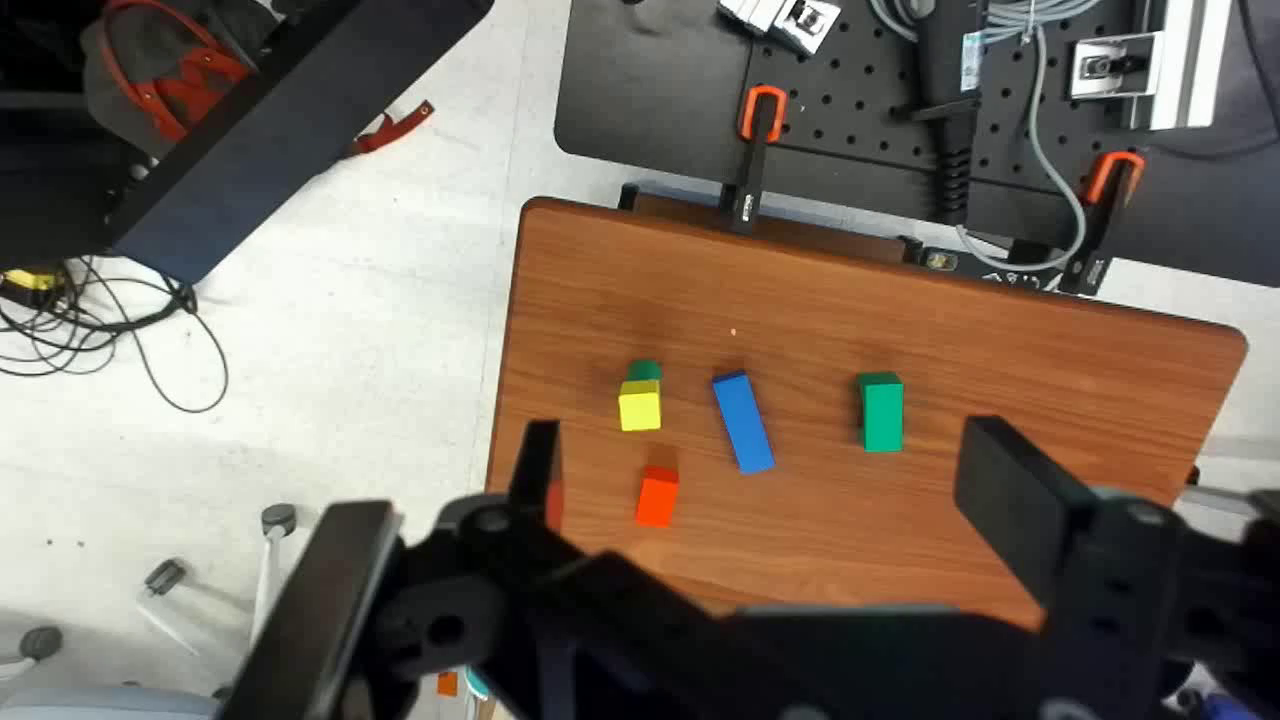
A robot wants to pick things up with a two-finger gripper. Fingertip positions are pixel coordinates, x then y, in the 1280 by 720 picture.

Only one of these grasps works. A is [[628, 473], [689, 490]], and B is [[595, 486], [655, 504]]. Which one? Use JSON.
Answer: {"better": "A", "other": "finger_hits_object"}

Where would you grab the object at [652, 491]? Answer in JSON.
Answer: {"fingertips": [[630, 484], [685, 494]]}

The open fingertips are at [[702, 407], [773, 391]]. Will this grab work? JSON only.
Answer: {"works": true}

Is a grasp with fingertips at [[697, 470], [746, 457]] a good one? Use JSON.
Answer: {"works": false, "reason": "finger_hits_object"}

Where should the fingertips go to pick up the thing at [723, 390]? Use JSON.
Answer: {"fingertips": [[716, 426], [771, 410]]}

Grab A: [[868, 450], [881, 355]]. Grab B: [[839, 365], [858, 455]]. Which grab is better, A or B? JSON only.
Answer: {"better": "A", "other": "slips"}

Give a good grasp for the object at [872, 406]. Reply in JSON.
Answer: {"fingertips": [[842, 419], [907, 411]]}

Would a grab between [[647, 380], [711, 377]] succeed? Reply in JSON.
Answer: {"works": false, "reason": "finger_hits_object"}

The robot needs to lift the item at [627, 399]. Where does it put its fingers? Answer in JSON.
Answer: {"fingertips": [[610, 394], [674, 395]]}

